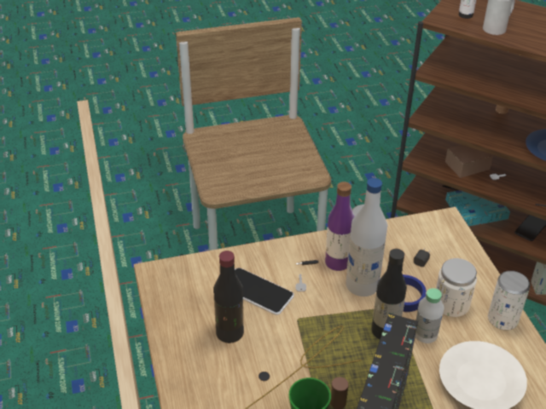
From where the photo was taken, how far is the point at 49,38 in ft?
13.898

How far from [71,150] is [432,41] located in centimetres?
197.9

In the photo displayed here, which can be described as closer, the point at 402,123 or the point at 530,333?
the point at 530,333

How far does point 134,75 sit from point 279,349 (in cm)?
257.5

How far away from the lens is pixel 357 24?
438.1cm

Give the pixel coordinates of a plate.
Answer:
(483, 376)

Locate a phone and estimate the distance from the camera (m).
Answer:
(264, 292), 1.793 m

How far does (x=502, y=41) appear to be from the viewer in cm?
237.6

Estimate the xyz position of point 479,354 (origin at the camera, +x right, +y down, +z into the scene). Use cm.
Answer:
(42.8, 31.3, 166.6)

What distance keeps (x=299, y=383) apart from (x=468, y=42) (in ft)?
5.362

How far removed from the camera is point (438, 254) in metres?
1.900

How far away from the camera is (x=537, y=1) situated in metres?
4.600

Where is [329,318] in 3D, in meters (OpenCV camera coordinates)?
(0.124, 0.248, 1.748)

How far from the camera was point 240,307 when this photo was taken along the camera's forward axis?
163.8 centimetres

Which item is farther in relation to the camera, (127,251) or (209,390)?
(127,251)

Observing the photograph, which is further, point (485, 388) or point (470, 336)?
point (470, 336)

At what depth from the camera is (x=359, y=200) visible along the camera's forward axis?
10.749ft

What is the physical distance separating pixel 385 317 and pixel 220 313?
339 mm

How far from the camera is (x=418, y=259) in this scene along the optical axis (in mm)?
1857
